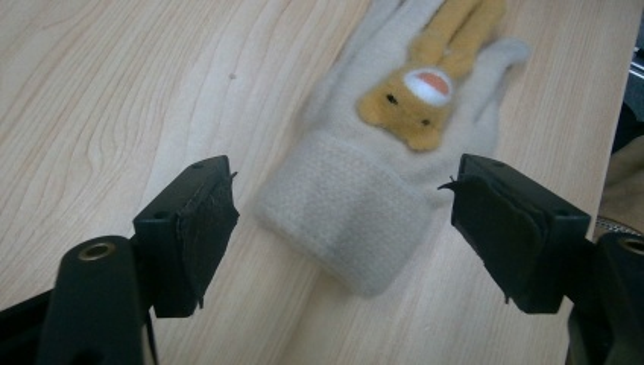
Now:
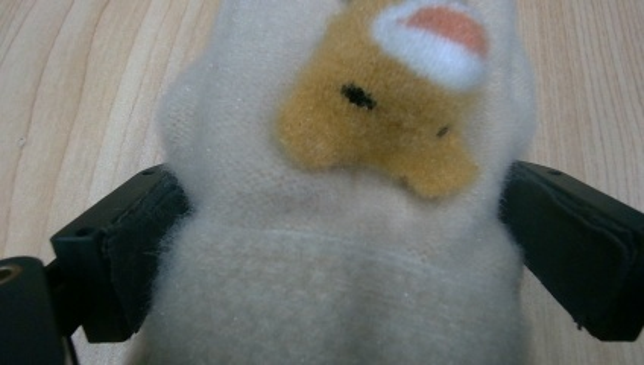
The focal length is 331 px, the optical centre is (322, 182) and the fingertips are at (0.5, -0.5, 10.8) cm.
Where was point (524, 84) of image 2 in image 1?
[493, 120]
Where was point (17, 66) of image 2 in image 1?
[233, 32]
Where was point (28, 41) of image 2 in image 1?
[240, 20]
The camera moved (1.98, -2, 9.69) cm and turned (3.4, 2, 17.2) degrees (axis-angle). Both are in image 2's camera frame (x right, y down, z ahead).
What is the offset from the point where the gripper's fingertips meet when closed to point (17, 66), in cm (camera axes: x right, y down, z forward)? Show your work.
In image 1: (233, 32)
Lens distortion: small
Without the rotation = (233, 32) rotated by (-3.4, -2, -17.2) degrees = (185, 87)
Shift in x = 185 − 17 = 168 px
Pixels from centre = 185 − 322 = -137 px
Depth = (focal length × move right − pixels from centre × move ahead) / shift = (331 × 1.98 − (-137) × 9.69) / 168 = (655.38 − (-1327.53)) / 168 = 1982.91 / 168 = 11.8 cm
Right of the camera = (x − centre x) × depth / focal length = (17 − 322) × 11.8 / 331 = -10.9 cm
Down from the camera = (y − centre y) × depth / focal length = (66 − 182) × 11.8 / 331 = -4.1 cm
From the fingertips = (right, down, depth) − fingertips = (-10.9, -4.1, 11.8) − (0.5, -0.5, 10.8) = (-11.4, -3.6, 1.0) cm
Would the fingertips close on that exact spot? no
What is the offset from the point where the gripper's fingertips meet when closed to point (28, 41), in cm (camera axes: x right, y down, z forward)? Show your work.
In image 1: (240, 20)
Lens distortion: small
Without the rotation = (240, 20) rotated by (-3.4, -2, -17.2) degrees = (189, 74)
Shift in x = 189 − 28 = 161 px
Pixels from centre = 189 − 322 = -133 px
Depth = (focal length × move right − pixels from centre × move ahead) / shift = (331 × 1.98 − (-133) × 9.69) / 161 = (655.38 − (-1288.77)) / 161 = 1944.15 / 161 = 12.1 cm
Right of the camera ≈ -10.9 cm
Down from the camera ≈ -5.2 cm
From the fingertips = (right, down, depth) − fingertips = (-10.9, -5.2, 12.1) − (0.5, -0.5, 10.8) = (-11.4, -4.7, 1.3) cm
Would the fingertips close on that exact spot? no
